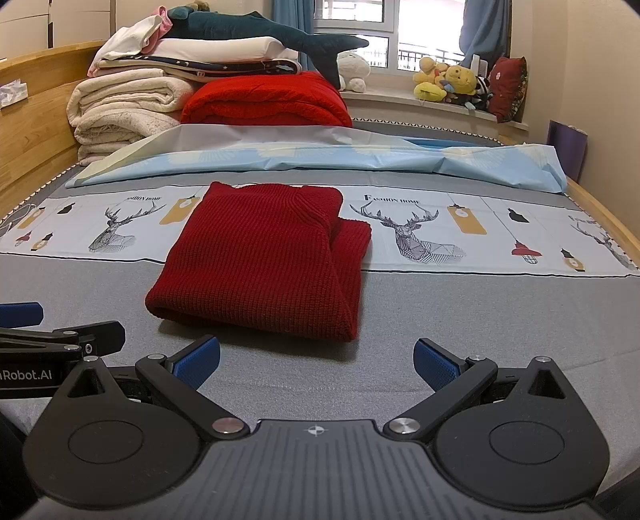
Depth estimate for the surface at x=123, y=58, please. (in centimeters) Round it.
72 centimeters.

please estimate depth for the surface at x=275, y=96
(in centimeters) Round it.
78 centimeters.

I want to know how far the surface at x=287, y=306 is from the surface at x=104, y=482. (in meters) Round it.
0.26 meters.

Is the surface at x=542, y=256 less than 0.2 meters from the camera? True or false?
False.

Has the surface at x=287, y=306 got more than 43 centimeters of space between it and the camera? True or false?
False.

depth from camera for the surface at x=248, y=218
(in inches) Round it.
15 inches.

